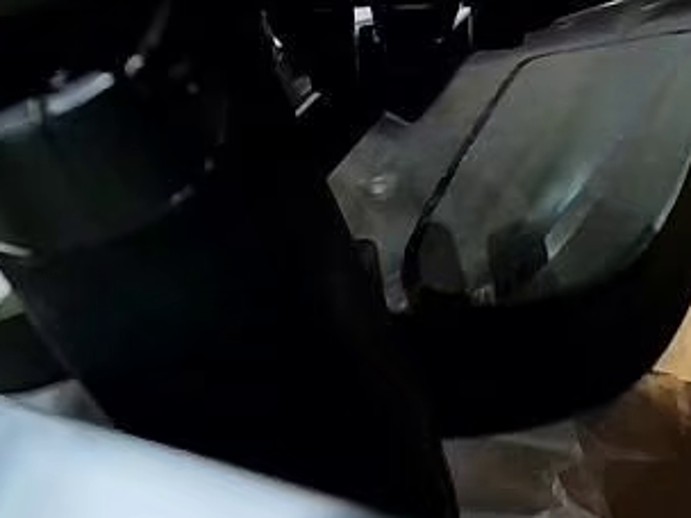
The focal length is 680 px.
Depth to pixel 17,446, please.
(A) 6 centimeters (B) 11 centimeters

(A)

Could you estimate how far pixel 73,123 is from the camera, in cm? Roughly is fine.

5 centimeters

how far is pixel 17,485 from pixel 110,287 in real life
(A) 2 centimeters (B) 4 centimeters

(A)

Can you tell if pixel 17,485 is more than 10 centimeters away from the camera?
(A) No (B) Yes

(A)

